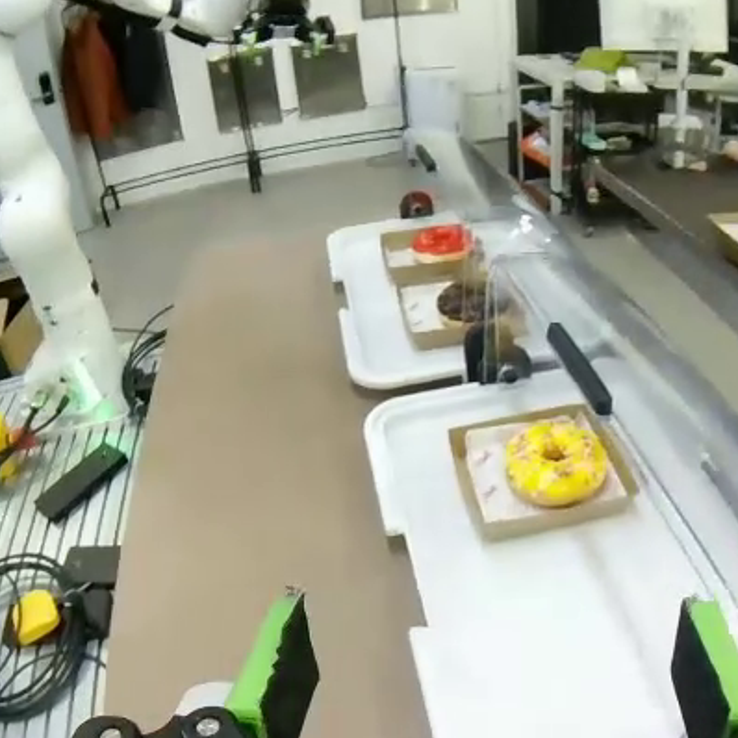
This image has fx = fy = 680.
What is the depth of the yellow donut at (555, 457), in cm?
61.2
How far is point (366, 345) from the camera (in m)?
0.81
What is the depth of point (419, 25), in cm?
353.8
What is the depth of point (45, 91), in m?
2.98
